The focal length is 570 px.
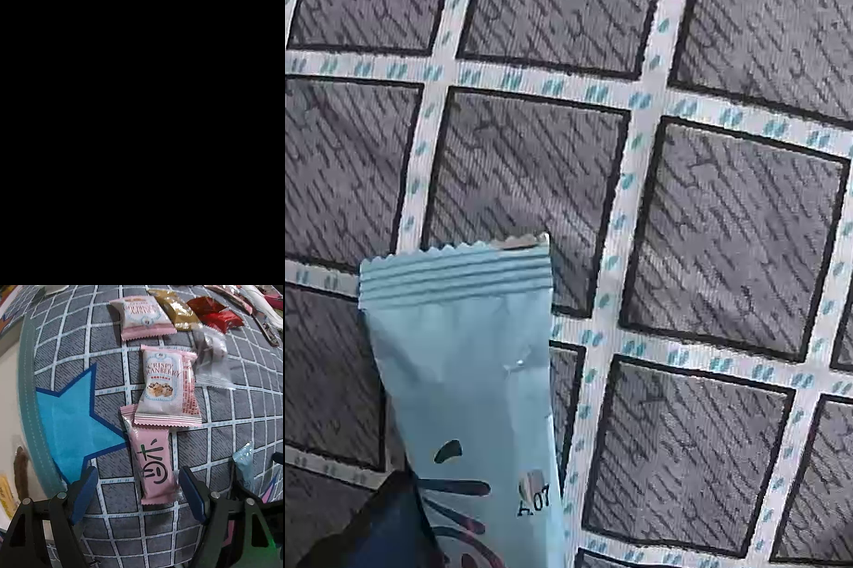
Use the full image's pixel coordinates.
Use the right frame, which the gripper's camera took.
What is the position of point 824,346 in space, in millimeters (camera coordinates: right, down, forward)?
(44, 11, 91)

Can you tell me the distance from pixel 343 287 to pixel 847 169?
0.093m

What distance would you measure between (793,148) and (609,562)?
8.5 cm

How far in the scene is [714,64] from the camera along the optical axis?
0.284 ft

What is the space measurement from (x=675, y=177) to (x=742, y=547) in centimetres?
7.1

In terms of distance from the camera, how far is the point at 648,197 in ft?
0.301

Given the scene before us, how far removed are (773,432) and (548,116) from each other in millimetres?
67

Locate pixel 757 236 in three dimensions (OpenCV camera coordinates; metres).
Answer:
(0.031, -0.008, 0.090)

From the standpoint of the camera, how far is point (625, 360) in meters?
0.097

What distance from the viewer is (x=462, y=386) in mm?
95

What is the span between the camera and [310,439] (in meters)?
0.111

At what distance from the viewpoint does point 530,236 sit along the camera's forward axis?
0.095 meters

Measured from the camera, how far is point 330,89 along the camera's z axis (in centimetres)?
9.8

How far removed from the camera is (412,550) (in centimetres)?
9.8
